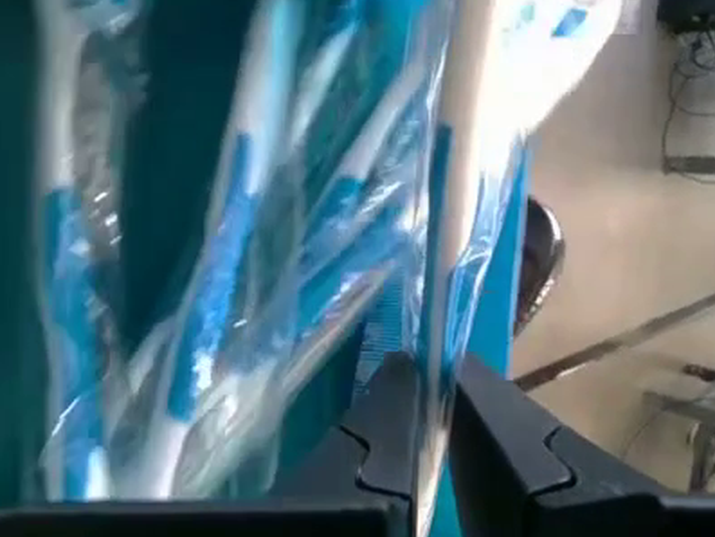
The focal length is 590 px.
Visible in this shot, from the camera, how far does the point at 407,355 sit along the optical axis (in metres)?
0.101

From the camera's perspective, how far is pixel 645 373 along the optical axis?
261.6cm

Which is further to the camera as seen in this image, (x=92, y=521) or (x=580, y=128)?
(x=580, y=128)

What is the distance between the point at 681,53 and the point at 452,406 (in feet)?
8.919

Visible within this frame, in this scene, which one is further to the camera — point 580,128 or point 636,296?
point 636,296

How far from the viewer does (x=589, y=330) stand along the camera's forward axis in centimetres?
219.3

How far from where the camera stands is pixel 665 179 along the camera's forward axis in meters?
2.384

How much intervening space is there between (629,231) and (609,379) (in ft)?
2.040

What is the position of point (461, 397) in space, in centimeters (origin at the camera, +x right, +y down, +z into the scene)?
(1.5, 1.9, 8.4)

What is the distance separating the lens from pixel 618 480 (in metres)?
0.061

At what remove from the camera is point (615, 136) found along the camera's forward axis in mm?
2060

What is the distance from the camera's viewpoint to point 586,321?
2.170 metres

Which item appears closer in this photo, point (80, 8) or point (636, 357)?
point (80, 8)

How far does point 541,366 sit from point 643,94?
1.094 meters

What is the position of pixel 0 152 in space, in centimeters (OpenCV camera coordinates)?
(-7.6, -2.5, 12.7)

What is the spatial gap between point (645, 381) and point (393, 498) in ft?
9.683

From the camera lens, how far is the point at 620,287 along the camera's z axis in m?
2.291

